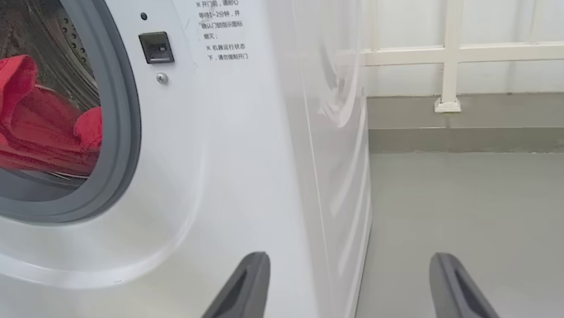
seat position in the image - Seat not found
